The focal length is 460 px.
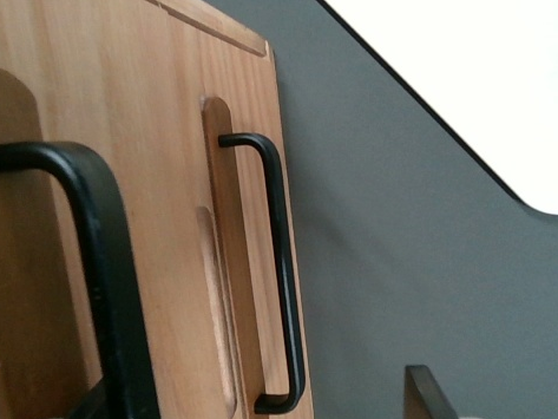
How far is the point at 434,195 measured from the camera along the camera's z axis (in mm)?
351

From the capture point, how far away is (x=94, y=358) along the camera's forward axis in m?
0.148

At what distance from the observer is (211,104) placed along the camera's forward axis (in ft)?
0.830

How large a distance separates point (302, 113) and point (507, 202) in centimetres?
17.4

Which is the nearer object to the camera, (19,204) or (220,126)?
(19,204)

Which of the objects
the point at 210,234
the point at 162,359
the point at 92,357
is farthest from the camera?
the point at 210,234

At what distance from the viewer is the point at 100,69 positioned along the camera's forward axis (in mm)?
171

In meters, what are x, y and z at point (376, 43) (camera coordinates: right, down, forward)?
(0.074, -0.126, 0.342)

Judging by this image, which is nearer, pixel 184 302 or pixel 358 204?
pixel 184 302

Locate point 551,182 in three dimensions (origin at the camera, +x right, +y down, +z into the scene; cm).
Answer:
(19.6, -2.0, 31.9)

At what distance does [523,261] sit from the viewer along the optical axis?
337mm

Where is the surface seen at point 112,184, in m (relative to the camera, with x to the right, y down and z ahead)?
(-0.044, -0.007, 0.123)

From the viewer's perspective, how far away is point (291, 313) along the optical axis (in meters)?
0.262

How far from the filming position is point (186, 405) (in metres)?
0.206

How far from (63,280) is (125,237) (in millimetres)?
33

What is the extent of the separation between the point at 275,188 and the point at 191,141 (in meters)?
0.055

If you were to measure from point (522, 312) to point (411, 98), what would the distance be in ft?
0.611

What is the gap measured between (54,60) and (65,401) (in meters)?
0.107

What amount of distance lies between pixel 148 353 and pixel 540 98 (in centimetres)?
31.4

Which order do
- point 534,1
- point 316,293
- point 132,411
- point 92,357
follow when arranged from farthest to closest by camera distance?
point 316,293 > point 534,1 > point 92,357 > point 132,411

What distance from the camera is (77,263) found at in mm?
146

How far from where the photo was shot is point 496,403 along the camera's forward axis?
14.13 inches

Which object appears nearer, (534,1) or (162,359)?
(162,359)
